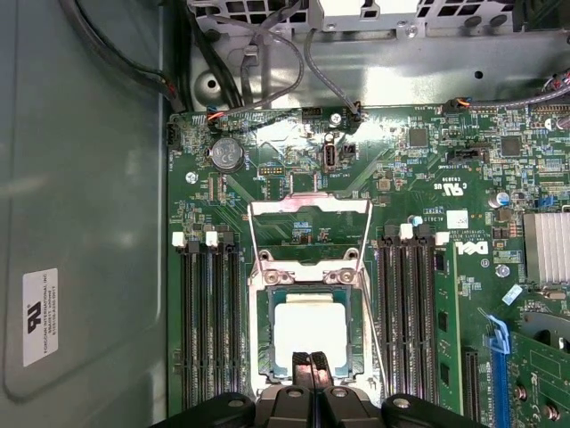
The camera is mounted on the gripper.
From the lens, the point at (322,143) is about 23 centimeters away.
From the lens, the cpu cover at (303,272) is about 22 centimeters away.
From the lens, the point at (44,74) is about 12 centimeters away.
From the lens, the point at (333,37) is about 25 centimeters away.
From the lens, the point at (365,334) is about 22 centimeters away.
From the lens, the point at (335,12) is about 15 centimeters away.
